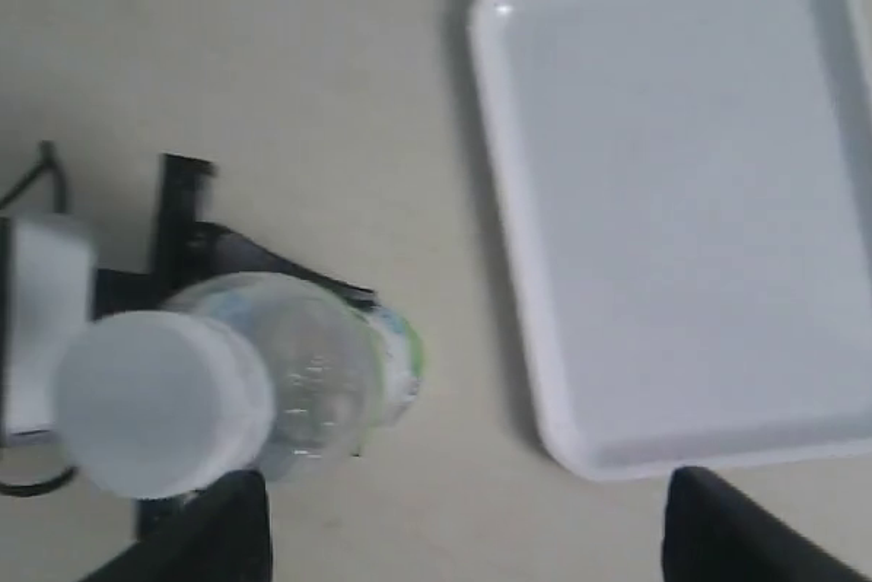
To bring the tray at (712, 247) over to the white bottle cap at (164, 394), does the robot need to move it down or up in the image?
Down.
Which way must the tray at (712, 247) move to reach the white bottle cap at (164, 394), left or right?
Left.
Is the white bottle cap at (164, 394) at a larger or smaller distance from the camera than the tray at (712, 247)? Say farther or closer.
Closer.
